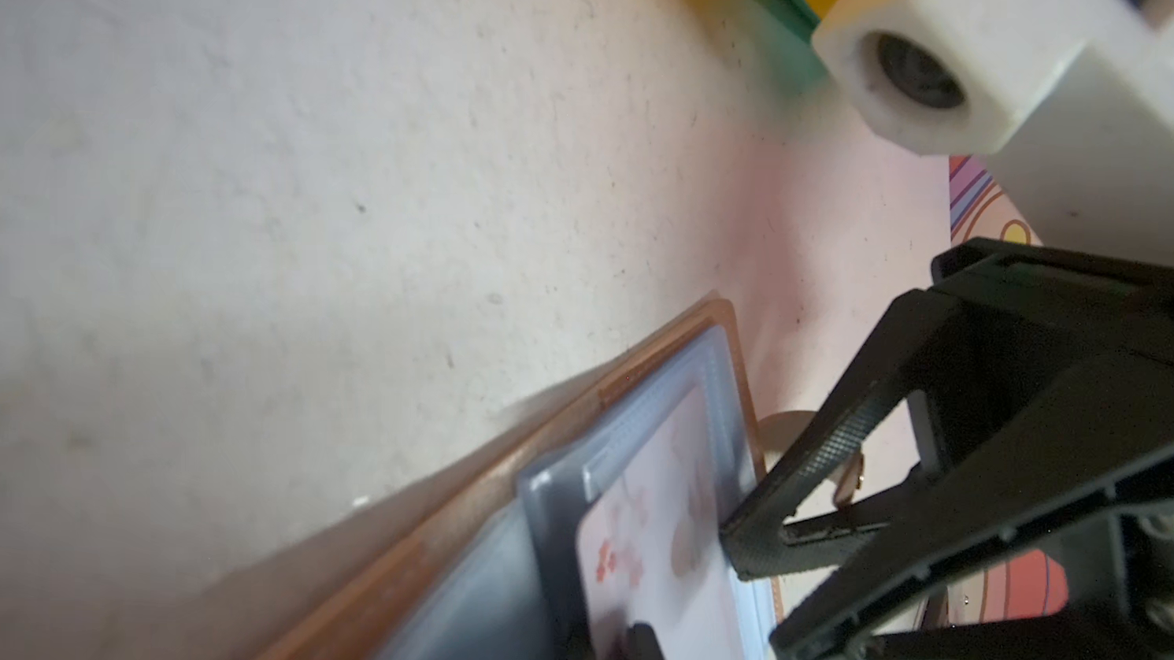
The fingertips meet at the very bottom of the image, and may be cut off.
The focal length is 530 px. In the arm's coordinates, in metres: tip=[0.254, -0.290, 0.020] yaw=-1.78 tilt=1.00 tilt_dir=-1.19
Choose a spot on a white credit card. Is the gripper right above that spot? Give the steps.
White credit card: at (666, 570)
Going straight down, the gripper lands at: (577, 644)
Error right in the picture ≈ 0.026 m
Error up in the picture ≈ 0.006 m
Picture right, in the arm's axes = (cos(yaw), sin(yaw)) = (cos(-1.78), sin(-1.78)) = (-0.208, -0.978)
Picture up, in the arm's axes = (-sin(yaw), cos(yaw)) = (0.978, -0.208)
Move = error right × picture right + error up × picture up = 0.026 × (-0.208, -0.978) + 0.006 × (0.978, -0.208) = (0.000, -0.027) m
Target = tip + move = (0.254, -0.290) + (0.000, -0.027) = (0.254, -0.317) m
Distance to move = √(0.000² + (-0.027)²) = 0.027 m
Lined up (within 0.02 m)? 0.027 ≥ 0.02, so no
